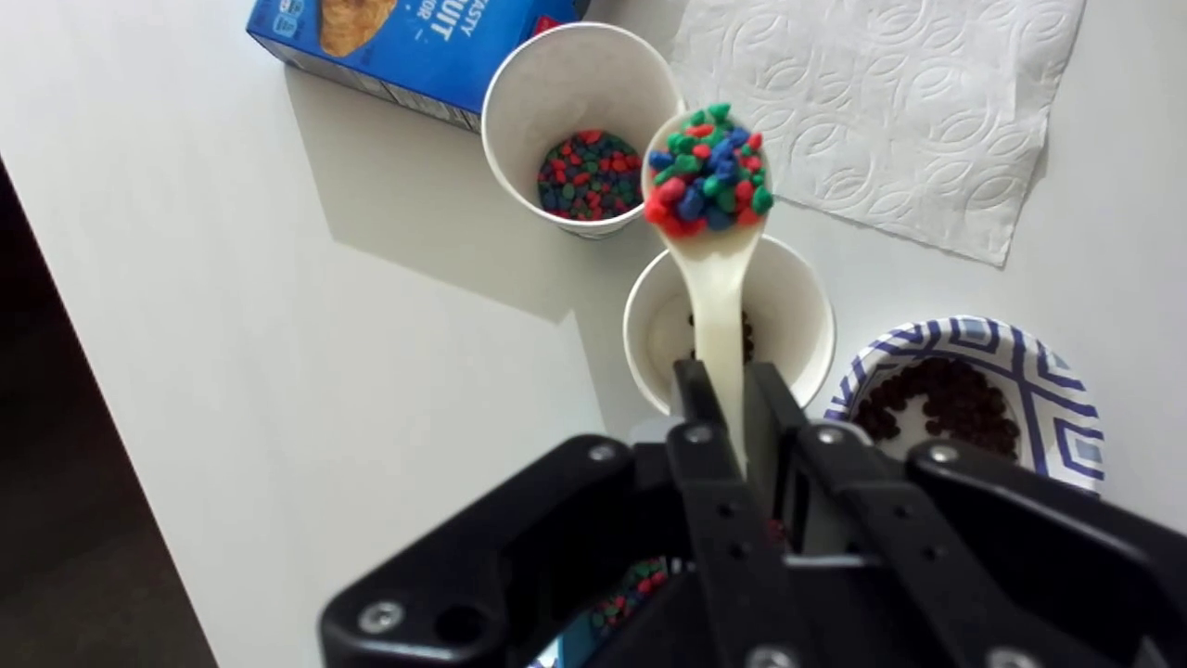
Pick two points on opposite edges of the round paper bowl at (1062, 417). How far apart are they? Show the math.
Physical size ≈ 13.1 cm
Edges: (849, 371), (1098, 417)
Apparent size = √((1098 − 849)² + (417 − 371)²) = 253 px
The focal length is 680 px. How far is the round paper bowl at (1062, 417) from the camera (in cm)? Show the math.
Distance = focal length × physical size ÷ apparent size = 680 × 13.1 ÷ 253 = 35.2 cm
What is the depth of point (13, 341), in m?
1.184
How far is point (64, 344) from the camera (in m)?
1.181
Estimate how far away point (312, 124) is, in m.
0.410
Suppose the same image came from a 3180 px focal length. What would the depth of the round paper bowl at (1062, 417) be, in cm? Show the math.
Distance = focal length × physical size ÷ apparent size = 3180 × 13.1 ÷ 253 = 164.7 cm
